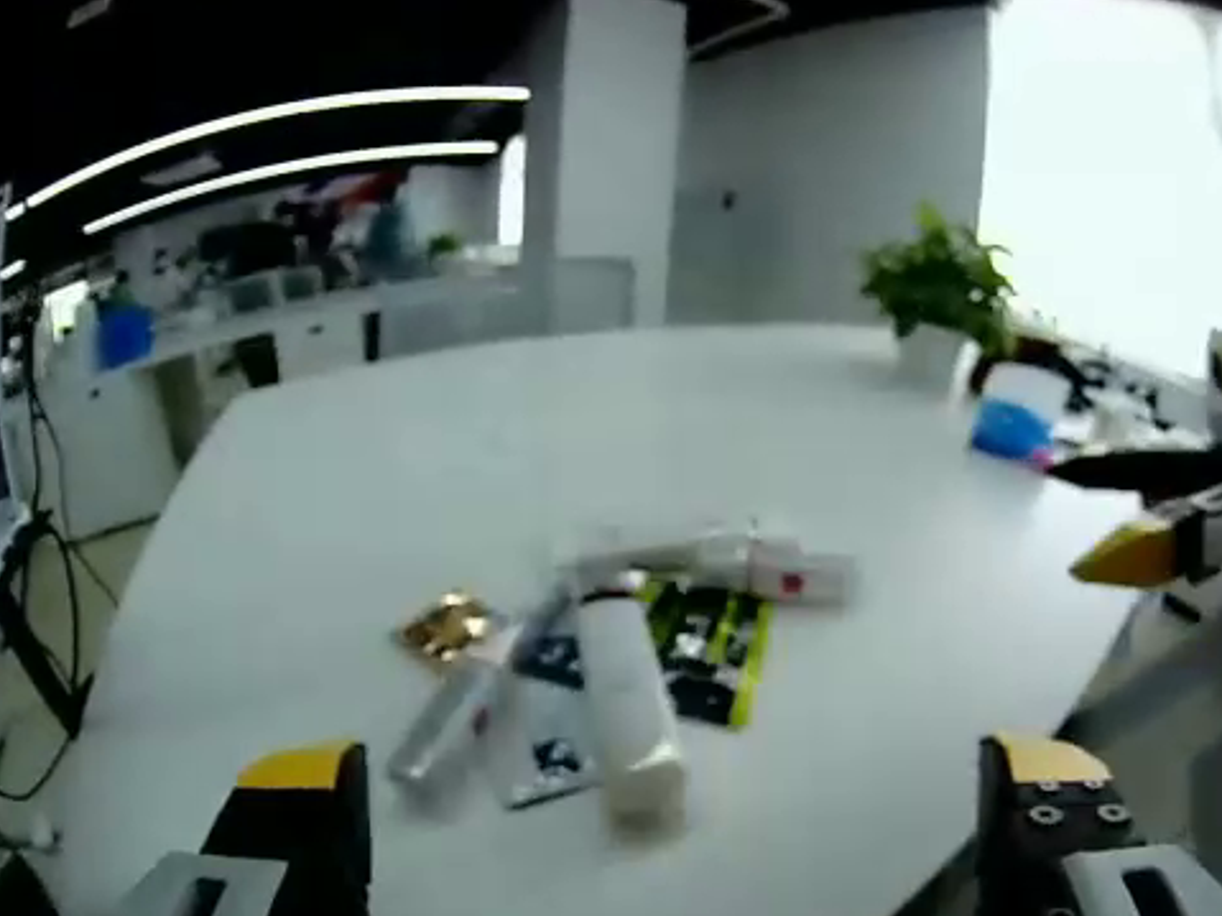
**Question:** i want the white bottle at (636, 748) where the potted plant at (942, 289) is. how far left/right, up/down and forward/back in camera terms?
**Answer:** Right 56.2 cm, up 54.1 cm, forward 65.4 cm.

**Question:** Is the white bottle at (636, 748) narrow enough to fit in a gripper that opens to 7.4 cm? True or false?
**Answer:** True.

